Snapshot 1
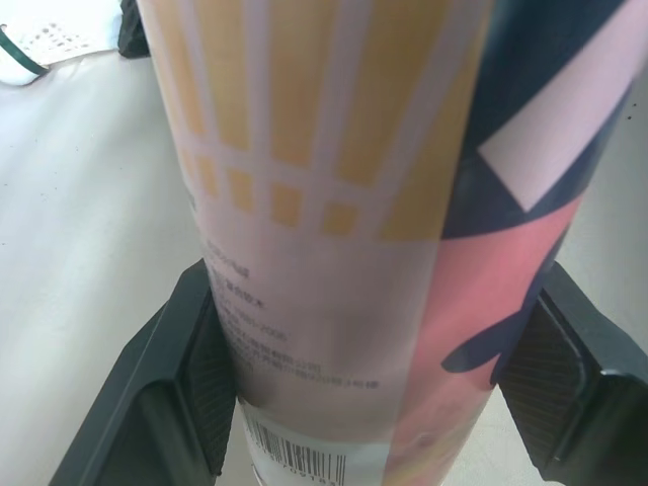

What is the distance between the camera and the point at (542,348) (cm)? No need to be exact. approx. 6 centimeters
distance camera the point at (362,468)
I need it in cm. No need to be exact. approx. 7 centimeters
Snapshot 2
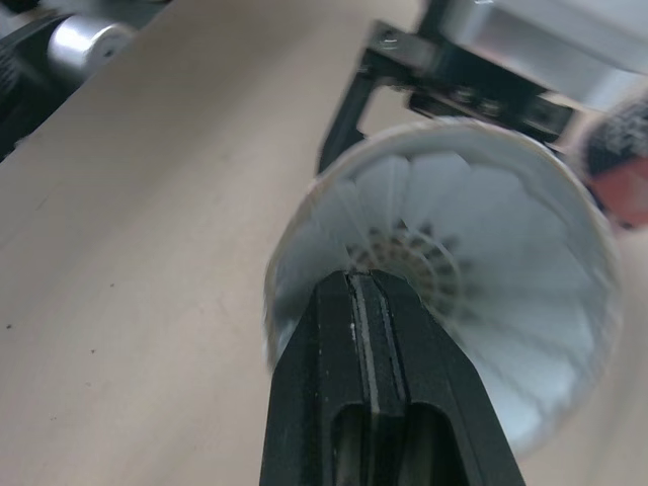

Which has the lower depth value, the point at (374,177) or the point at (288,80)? the point at (374,177)
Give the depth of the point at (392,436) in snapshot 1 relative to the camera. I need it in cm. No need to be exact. approx. 6 centimeters
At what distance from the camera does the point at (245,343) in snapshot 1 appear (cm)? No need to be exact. approx. 6 centimeters
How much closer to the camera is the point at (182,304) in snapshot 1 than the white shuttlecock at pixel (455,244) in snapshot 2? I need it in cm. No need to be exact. 4 centimeters
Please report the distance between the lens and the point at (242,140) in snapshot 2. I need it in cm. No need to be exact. approx. 21 centimeters
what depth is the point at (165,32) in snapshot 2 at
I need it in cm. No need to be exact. approx. 22 centimeters
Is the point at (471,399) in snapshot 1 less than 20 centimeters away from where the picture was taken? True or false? true
